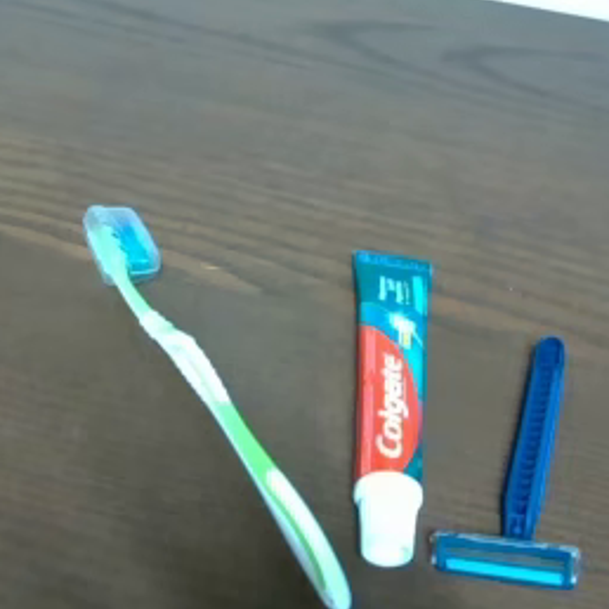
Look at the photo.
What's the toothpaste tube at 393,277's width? 2.2 cm
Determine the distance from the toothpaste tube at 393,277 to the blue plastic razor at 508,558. 12.4 cm
